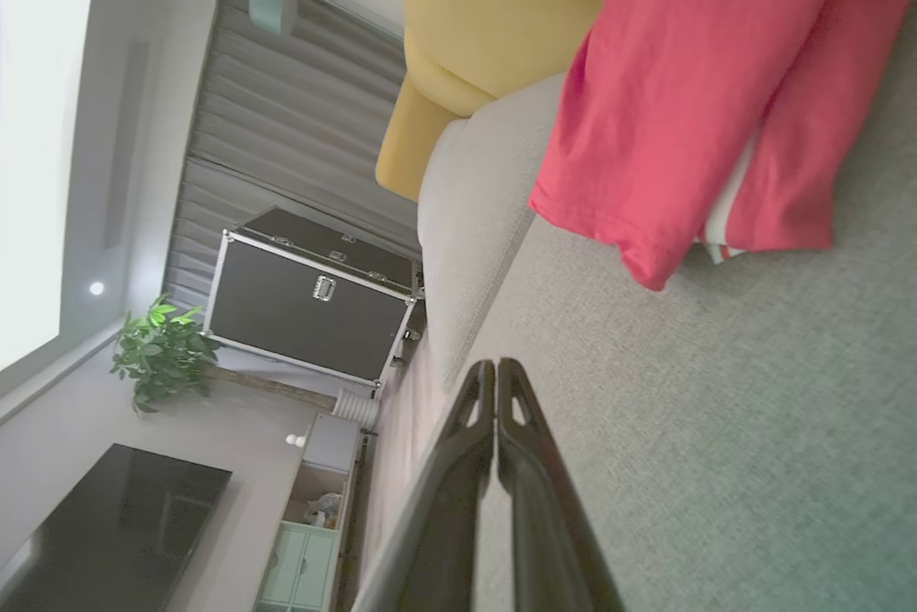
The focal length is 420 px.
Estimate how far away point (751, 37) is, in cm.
13.2
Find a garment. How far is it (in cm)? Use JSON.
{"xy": [696, 128], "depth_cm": 15.0}
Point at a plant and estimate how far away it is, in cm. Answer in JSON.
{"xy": [158, 351], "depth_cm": 289.2}
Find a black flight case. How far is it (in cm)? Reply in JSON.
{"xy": [312, 296], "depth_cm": 261.9}
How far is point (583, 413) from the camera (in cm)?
21.1
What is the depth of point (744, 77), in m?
0.134
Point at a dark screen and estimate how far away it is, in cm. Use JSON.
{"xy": [107, 535], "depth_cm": 206.1}
